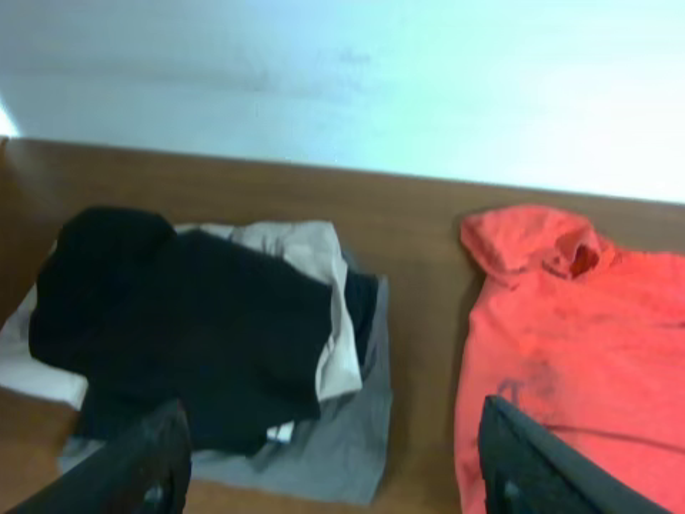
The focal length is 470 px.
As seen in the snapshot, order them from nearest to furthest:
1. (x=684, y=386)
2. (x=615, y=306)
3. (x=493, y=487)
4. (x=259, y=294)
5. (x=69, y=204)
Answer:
(x=493, y=487)
(x=259, y=294)
(x=684, y=386)
(x=615, y=306)
(x=69, y=204)

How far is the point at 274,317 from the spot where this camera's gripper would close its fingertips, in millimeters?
259

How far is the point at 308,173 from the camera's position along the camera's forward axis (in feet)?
2.196

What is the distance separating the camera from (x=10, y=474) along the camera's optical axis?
0.411 meters

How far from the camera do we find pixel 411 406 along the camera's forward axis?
0.464 metres

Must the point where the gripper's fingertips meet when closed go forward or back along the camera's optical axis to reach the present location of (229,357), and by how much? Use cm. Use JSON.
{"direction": "forward", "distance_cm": 24.3}

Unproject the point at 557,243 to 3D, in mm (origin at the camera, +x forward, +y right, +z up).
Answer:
(546, 252, 16)

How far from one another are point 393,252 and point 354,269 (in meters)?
0.060

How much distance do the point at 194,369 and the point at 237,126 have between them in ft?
1.335

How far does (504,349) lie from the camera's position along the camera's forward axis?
0.498m

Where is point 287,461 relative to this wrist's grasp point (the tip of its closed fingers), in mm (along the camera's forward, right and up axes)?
(281, -43, -133)

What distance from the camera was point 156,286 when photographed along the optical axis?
14.34 inches

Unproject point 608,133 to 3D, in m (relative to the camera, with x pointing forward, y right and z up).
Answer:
(0.588, 0.338, 0.157)

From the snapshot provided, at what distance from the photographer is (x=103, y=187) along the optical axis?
0.638 metres

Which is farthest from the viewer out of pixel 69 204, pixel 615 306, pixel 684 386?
pixel 69 204

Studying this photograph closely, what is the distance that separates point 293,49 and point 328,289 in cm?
33.1

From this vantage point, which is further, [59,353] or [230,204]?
[230,204]

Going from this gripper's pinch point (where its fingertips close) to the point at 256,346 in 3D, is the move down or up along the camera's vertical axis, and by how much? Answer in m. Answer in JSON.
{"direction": "down", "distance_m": 0.032}

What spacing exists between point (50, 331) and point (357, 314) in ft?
0.870

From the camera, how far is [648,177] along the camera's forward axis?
2.075ft

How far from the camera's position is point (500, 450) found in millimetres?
83

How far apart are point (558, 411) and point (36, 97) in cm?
77.0

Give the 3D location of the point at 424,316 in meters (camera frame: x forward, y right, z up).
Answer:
(0.528, 0.093, -0.067)

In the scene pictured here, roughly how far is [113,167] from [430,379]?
52.6 centimetres

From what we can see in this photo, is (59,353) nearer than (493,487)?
No

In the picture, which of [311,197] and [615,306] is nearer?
[615,306]

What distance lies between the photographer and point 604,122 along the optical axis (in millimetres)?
577
